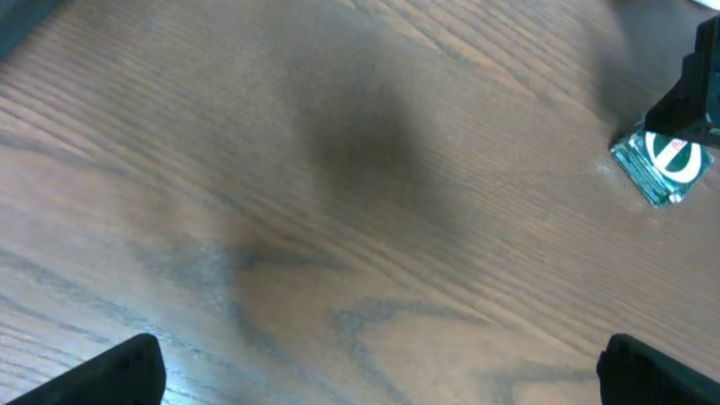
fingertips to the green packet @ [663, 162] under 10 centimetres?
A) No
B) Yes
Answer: A) No
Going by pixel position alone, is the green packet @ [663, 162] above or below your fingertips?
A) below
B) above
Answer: B) above
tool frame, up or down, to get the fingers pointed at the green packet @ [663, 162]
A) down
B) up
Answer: A) down
